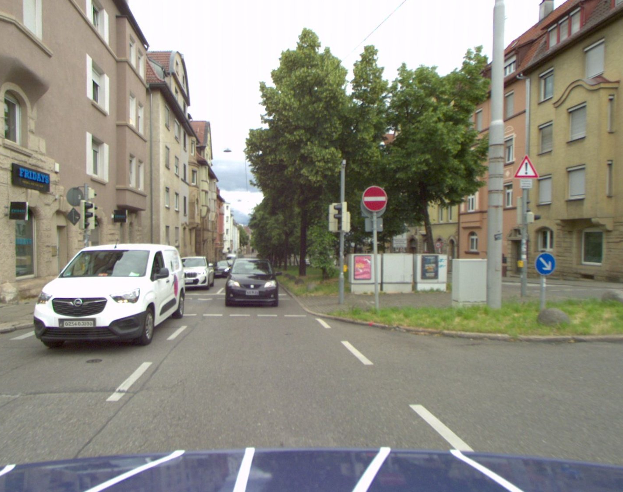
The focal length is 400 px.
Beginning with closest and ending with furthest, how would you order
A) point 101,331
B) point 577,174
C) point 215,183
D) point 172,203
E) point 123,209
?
point 101,331
point 123,209
point 577,174
point 172,203
point 215,183

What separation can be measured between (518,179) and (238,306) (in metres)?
9.52

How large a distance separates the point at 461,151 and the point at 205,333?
1402cm

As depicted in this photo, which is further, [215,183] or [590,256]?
[215,183]

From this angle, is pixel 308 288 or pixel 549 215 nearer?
pixel 308 288

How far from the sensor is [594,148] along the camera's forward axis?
2281cm

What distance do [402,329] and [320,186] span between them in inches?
364

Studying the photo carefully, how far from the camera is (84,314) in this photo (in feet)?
18.2

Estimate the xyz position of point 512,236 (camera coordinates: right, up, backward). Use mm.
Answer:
(13511, 684, -30542)

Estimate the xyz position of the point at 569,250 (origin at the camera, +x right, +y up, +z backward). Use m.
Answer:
(14.34, -0.25, -25.56)

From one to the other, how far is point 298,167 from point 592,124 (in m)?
16.1

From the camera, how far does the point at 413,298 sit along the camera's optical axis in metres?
15.4

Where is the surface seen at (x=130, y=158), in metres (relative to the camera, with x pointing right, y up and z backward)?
(-9.49, 4.49, -19.41)

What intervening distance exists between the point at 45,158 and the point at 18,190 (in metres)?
2.05

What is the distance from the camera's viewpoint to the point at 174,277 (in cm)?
879

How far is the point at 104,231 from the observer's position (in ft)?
57.2

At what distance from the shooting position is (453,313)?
10.2 m

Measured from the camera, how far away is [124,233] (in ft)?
67.5

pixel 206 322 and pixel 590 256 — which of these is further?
pixel 590 256

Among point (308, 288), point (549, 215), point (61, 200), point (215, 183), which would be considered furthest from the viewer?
point (215, 183)

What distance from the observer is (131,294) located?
6.07 meters

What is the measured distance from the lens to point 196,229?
4516cm

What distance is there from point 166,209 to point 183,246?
7698mm
